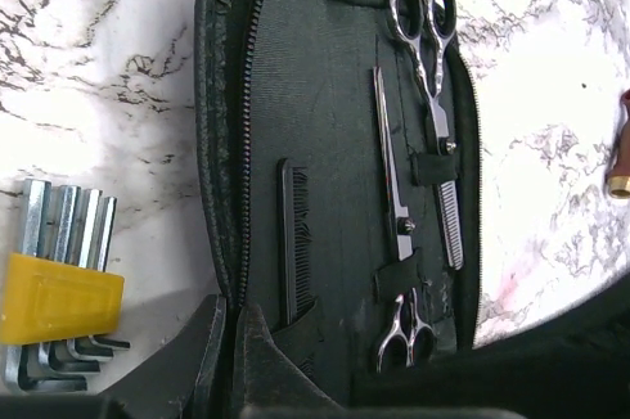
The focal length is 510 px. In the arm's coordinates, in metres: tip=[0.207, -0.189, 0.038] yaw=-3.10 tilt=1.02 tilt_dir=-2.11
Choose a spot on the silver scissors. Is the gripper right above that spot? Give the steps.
Silver scissors: at (417, 12)
Where the gripper would land: (178, 304)
Offset right in the picture ≈ 0.121 m
Offset up in the picture ≈ 0.121 m
Picture right, in the arm's axes = (cos(yaw), sin(yaw)) = (cos(-3.10), sin(-3.10)) = (-0.999, -0.042)
Picture up, in the arm's axes = (-sin(yaw), cos(yaw)) = (0.042, -0.999)
Move = offset right × picture right + offset up × picture up = 0.121 × (-0.999, -0.042) + 0.121 × (0.042, -0.999) = (-0.116, -0.126) m
New position = tip + move = (0.207, -0.189) + (-0.116, -0.126) = (0.091, -0.315) m
Length of the move = √((-0.116)² + (-0.126)²) = 0.171 m
Lined up (within 0.02 m)? 0.171 ≥ 0.02, so no
